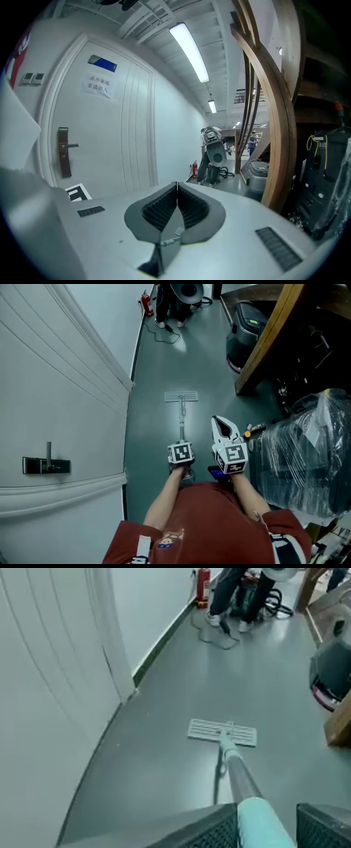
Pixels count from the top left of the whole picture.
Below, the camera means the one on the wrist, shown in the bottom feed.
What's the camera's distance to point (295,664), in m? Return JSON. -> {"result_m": 1.603}
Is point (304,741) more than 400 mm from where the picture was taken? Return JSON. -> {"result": true}
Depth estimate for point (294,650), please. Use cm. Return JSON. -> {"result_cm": 176.5}
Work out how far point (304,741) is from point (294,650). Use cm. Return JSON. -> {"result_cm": 117.1}
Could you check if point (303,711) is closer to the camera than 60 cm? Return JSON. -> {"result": false}
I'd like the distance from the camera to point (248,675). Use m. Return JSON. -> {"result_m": 1.548}
